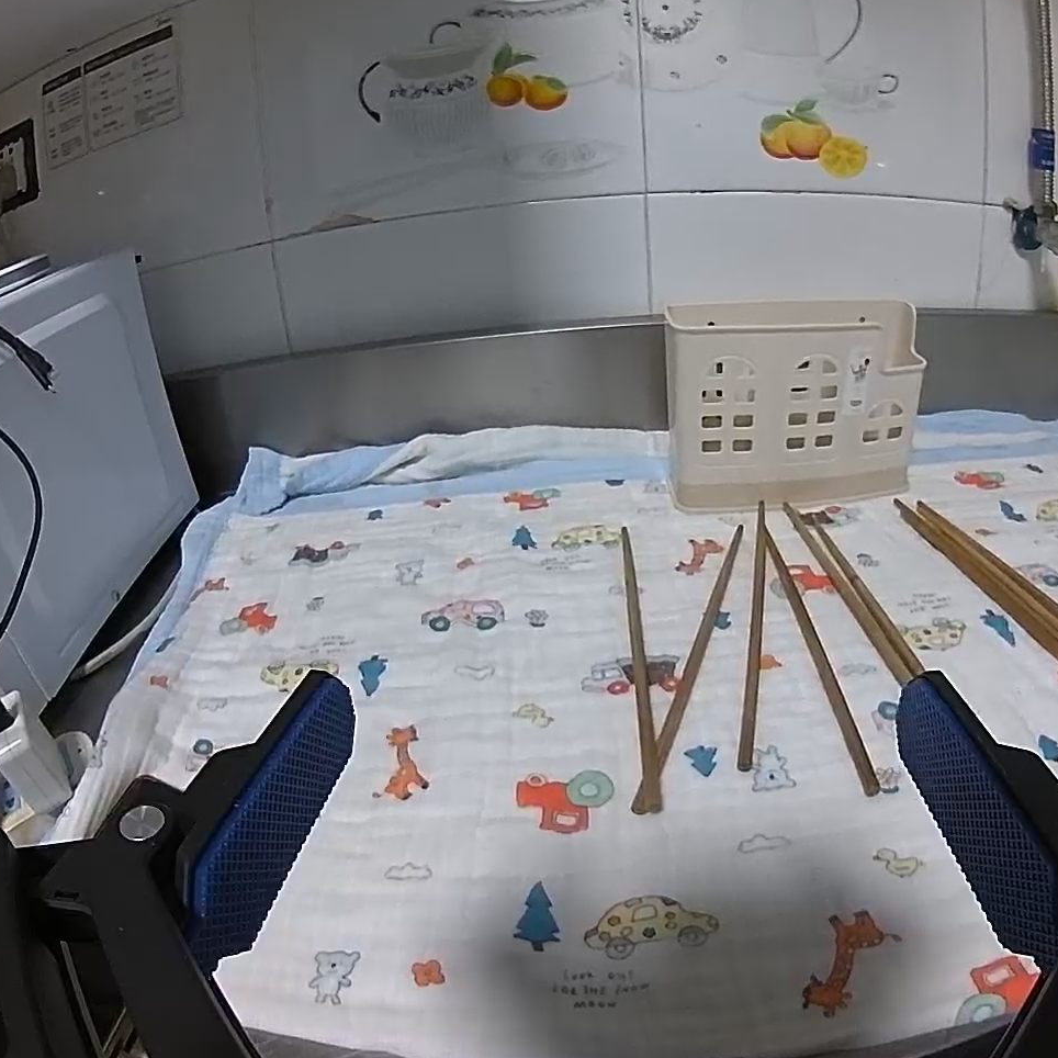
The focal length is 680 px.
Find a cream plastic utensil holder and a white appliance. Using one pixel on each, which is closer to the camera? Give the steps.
Cream plastic utensil holder: pixel (785, 398), depth ≈ 46.4 cm
White appliance: pixel (97, 438), depth ≈ 38.6 cm
Comparison: 38.6 < 46.4
Closer to the camera: white appliance
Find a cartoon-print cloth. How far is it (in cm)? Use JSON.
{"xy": [481, 903], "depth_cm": 23.8}
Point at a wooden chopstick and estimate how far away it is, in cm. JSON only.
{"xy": [791, 592], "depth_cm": 41.3}
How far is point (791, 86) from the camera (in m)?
0.494
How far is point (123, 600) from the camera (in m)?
0.422
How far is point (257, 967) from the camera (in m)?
0.197
